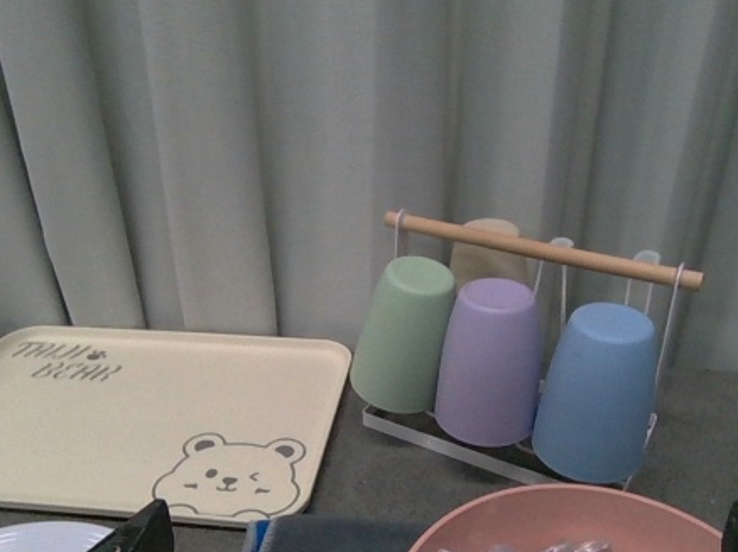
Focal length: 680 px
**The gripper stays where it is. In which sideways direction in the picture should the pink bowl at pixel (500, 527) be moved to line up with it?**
left

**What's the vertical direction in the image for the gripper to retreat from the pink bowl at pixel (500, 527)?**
up

